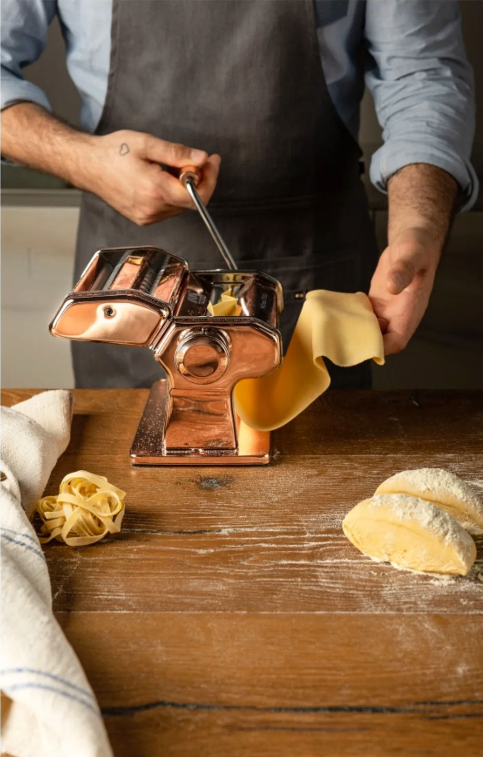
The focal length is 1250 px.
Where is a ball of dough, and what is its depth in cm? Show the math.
Location: (410, 535)
Edges: (347, 515), (475, 555)
Size in the image = √((475 − 347)² + (555 − 515)²) = 134 px
Physical size ≈ 10.3 cm
Depth = focal length × physical size ÷ size in the image = 1250 × 10.3 ÷ 134 = 96.1 cm
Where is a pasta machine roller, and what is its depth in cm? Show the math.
Location: (182, 347)
Edges: (113, 249), (261, 462)
Size in the image = √((261 − 113)² + (462 − 249)²) = 259 px
Physical size ≈ 23.0 cm
Depth = focal length × physical size ÷ size in the image = 1250 × 23.0 ÷ 259 = 111.0 cm
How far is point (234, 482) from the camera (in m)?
1.079
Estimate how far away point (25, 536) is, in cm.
94.0
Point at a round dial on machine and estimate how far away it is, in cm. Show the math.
Location: (203, 356)
Edges: (184, 378), (223, 333)
Size in the image = √((223 − 184)² + (378 − 333)²) = 60 px
Physical size ≈ 5.1 cm
Depth = focal length × physical size ÷ size in the image = 1250 × 5.1 ÷ 60 = 106.2 cm
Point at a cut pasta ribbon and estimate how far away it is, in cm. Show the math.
Location: (82, 510)
Edges: (38, 534), (125, 492)
Size in the image = √((125 − 38)² + (534 − 492)²) = 97 px
Physical size ≈ 7.8 cm
Depth = focal length × physical size ÷ size in the image = 1250 × 7.8 ÷ 97 = 100.5 cm
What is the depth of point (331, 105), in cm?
152.7
